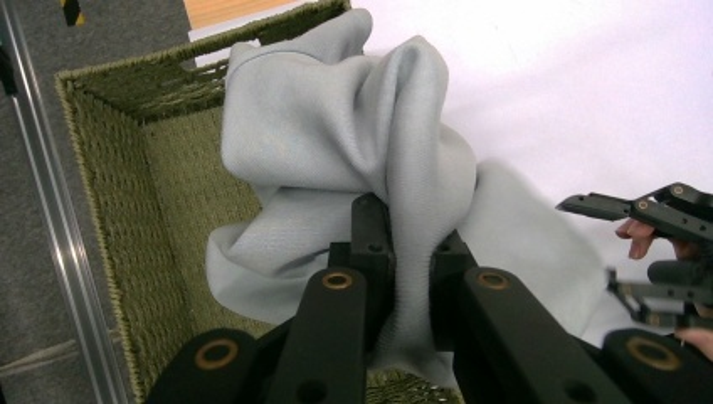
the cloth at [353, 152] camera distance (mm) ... 105
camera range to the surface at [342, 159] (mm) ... 114
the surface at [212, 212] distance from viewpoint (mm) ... 411
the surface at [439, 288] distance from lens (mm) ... 83
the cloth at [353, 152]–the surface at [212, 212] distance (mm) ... 346
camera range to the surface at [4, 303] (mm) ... 1072
